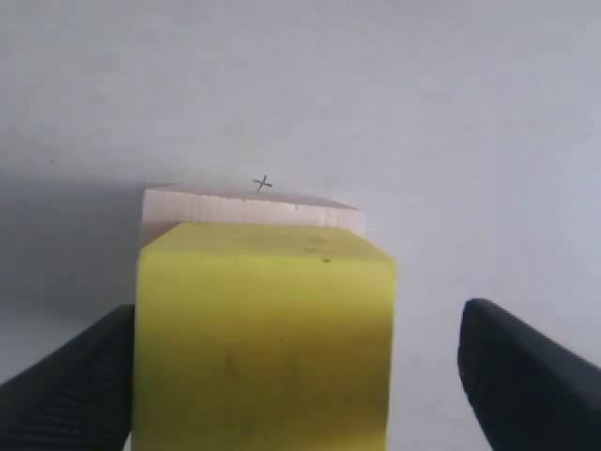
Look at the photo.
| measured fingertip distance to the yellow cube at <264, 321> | 0.020 metres |
